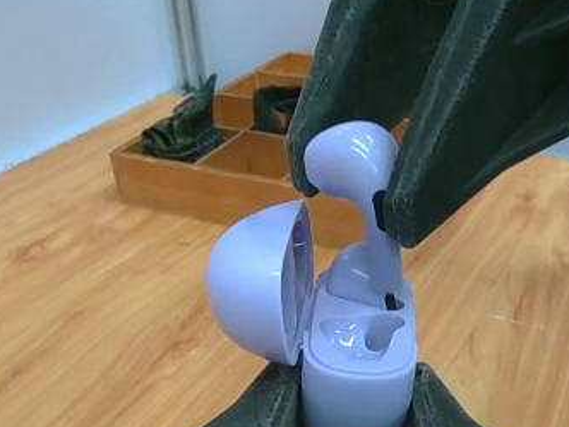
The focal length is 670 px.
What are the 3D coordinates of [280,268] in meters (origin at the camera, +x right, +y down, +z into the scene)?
(-0.001, 0.009, 0.112)

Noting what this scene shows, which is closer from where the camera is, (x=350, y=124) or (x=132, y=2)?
(x=350, y=124)

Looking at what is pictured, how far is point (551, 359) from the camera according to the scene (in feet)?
1.354

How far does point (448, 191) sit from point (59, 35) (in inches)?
30.20

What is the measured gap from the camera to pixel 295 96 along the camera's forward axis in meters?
0.690

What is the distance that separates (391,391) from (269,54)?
85.4 centimetres

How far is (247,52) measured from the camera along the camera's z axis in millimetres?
945

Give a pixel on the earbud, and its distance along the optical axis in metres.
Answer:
[352,167], 0.111 metres

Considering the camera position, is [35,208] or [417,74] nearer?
[417,74]

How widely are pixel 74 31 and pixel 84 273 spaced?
0.385 meters

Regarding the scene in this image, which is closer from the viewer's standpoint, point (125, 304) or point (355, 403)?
point (355, 403)

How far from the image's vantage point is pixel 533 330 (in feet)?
1.442

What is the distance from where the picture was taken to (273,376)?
4.91 inches

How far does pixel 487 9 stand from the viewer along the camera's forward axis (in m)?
0.106

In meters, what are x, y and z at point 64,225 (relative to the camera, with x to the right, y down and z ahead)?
(-0.194, 0.012, 0.618)

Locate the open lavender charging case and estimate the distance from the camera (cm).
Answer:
[352, 386], 10.8 cm

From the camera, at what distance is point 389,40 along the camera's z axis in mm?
122

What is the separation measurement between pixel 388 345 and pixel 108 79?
0.819m

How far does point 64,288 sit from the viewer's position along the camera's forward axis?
529 mm
